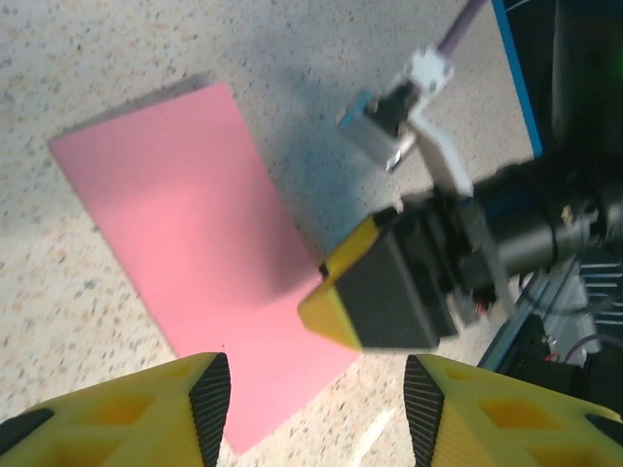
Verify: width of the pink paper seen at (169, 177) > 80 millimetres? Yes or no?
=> yes
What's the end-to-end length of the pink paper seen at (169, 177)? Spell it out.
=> two hundred three millimetres
